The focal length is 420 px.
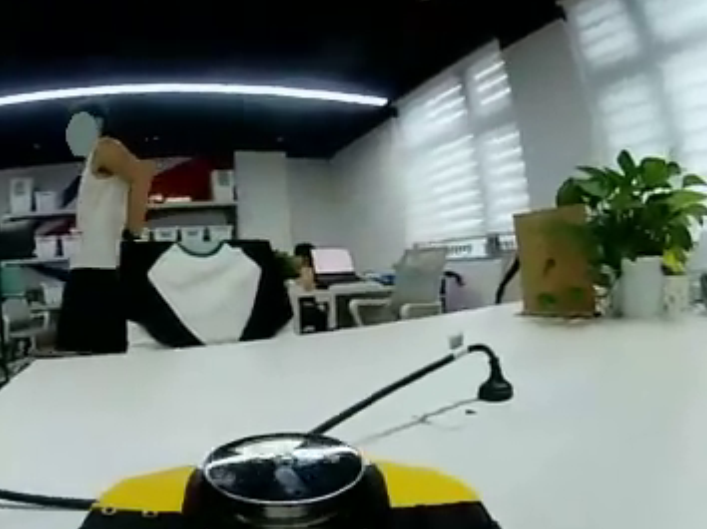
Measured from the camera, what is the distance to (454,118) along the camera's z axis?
11.737 ft

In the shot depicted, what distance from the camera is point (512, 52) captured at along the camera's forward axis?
279.3cm

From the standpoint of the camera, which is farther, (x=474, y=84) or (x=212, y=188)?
(x=212, y=188)

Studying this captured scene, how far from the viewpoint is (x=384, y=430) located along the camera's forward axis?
33.7 centimetres

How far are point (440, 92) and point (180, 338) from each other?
3.523m

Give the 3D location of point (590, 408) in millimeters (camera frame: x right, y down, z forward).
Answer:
(225, 127, 331)

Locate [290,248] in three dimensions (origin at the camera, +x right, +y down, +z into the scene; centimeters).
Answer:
(-76.4, -19.7, 510.0)

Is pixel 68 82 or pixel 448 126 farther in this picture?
pixel 448 126

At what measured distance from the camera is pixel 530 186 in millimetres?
2838

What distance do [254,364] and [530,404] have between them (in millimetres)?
427

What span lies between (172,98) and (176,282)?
11.931 ft

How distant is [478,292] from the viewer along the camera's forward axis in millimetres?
3427

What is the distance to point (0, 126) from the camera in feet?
10.322

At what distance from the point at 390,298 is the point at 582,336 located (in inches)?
86.85

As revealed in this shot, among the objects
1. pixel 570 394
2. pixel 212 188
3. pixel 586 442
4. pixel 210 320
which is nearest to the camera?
pixel 586 442

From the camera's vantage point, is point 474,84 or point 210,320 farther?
point 474,84

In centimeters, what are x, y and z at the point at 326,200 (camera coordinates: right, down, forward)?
(-34.5, -84.0, 549.2)

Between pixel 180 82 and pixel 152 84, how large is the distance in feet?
0.826

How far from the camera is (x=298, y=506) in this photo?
0.084 m

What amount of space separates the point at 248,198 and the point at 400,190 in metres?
1.849

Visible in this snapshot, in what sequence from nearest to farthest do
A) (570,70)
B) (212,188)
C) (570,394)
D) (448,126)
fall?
(570,394)
(570,70)
(448,126)
(212,188)

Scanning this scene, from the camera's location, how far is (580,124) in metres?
2.410

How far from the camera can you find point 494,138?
10.469 feet
